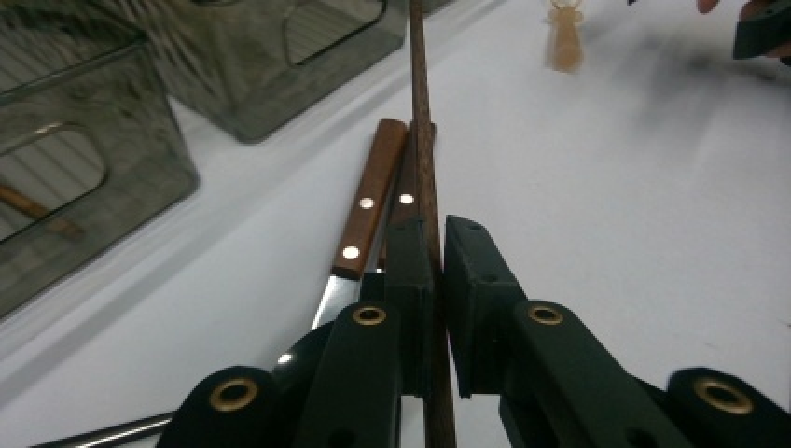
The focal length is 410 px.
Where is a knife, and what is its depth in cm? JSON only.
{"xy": [353, 252], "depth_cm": 17.4}
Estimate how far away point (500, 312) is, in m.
0.076
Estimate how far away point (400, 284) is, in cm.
7.6
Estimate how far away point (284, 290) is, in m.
0.173
